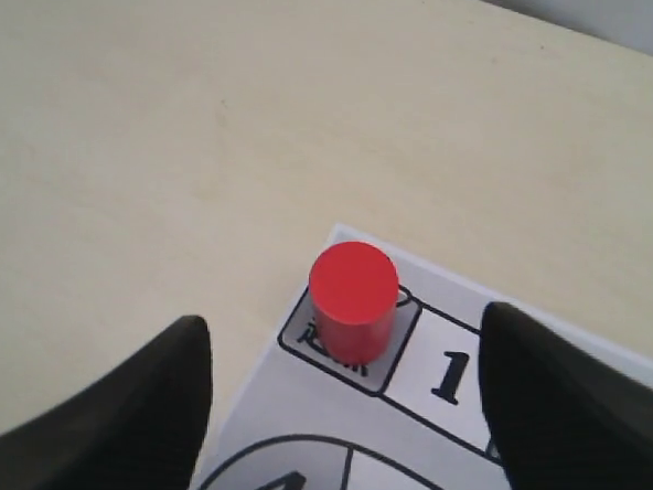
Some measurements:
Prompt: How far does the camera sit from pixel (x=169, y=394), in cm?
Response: About 8.7 centimeters

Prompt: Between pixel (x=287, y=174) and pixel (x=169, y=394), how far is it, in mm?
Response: About 215 millimeters

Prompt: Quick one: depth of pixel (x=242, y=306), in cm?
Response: About 25.9 centimeters

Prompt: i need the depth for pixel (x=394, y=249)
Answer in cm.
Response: About 26.9 centimeters

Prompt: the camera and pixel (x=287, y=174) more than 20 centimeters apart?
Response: Yep

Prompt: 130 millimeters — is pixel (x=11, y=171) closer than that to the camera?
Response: Nope

